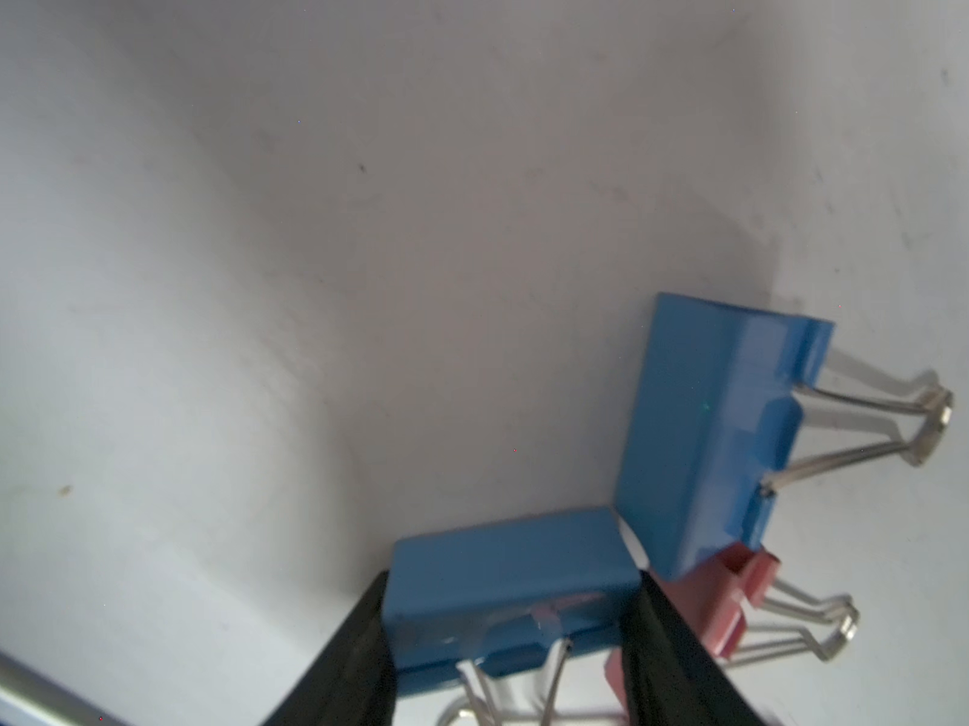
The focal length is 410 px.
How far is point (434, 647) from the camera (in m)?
0.081
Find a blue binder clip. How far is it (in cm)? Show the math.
Location: (495, 591)
Edges: (382, 621), (638, 572)
Size in the image = sqrt((638 - 382)^2 + (621 - 572)^2) = 261 px
Physical size: about 5.2 cm
Distance from the camera = focal length * physical size / size in the image = 410 * 5.2 / 261 = 8.2 cm
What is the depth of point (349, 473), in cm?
8.9
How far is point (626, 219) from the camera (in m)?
0.084
